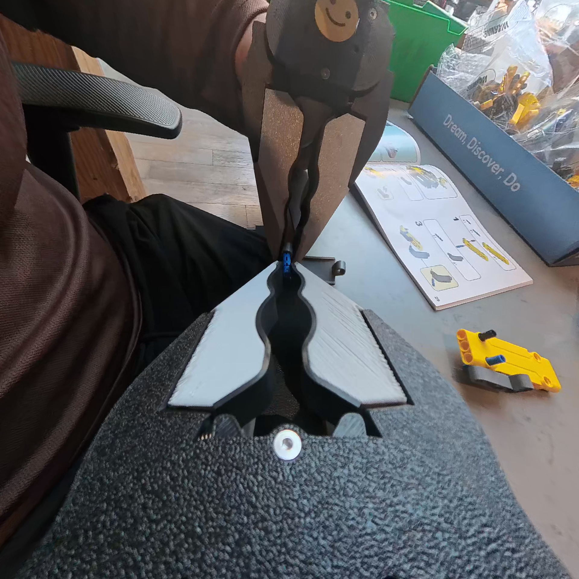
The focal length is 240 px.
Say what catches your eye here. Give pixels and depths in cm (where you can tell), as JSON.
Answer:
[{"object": "blue box", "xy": [501, 175], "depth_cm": 27.7}, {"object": "green bin", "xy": [416, 56], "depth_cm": 38.0}, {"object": "chair armrest", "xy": [103, 100], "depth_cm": 28.0}, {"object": "small blue pin", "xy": [286, 261]}, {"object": "open instruction booklet", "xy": [438, 235], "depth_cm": 23.3}]

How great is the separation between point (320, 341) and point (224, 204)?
122.6 cm

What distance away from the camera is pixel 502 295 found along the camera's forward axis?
208mm

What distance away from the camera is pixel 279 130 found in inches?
5.74

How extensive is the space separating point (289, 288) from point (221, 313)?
0.062 metres

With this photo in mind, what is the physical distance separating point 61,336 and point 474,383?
255mm

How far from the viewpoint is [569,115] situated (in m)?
0.271

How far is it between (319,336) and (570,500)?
173mm

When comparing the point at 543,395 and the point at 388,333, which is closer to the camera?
the point at 388,333

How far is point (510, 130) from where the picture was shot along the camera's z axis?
0.302m

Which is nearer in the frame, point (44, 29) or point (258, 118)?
point (258, 118)

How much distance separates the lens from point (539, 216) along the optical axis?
0.809 ft

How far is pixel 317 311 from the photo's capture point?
0.096 m

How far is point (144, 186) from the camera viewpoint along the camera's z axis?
3.734 feet

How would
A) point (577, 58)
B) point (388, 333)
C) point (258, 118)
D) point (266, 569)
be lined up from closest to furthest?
1. point (266, 569)
2. point (388, 333)
3. point (258, 118)
4. point (577, 58)

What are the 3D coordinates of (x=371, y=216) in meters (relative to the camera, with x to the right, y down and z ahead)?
(0.079, -0.070, 0.234)

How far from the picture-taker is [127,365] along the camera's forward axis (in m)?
0.201

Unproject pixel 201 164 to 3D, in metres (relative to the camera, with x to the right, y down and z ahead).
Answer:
(-0.473, -0.673, 1.311)
